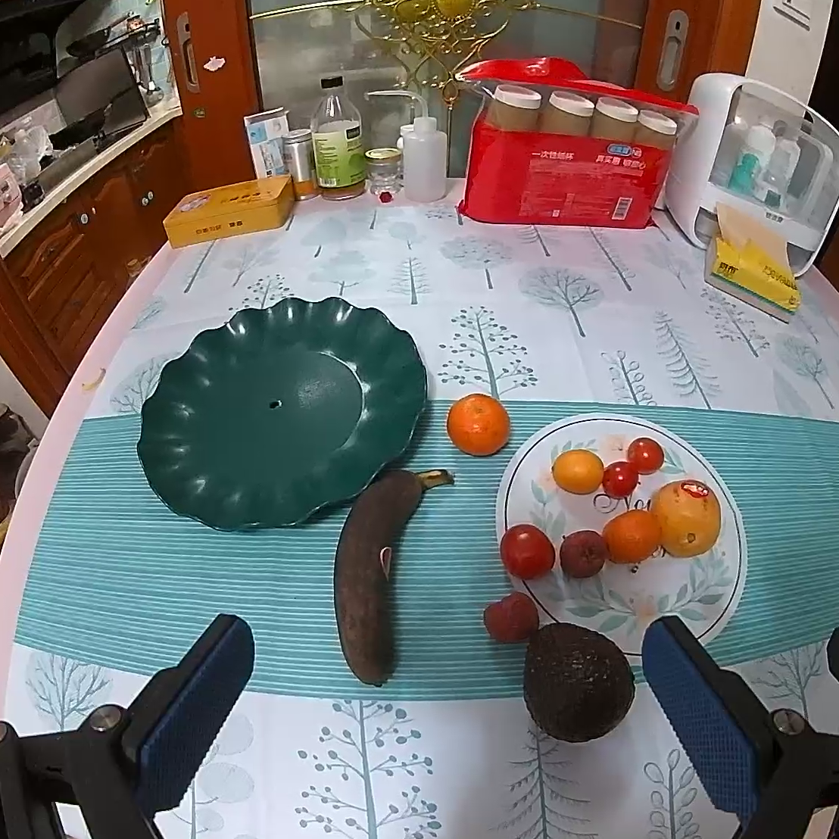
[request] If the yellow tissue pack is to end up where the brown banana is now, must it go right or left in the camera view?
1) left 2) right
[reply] 1
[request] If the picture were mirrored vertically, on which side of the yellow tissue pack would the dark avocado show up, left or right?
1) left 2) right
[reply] 1
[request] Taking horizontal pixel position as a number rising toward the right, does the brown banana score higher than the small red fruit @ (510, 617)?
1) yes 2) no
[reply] 2
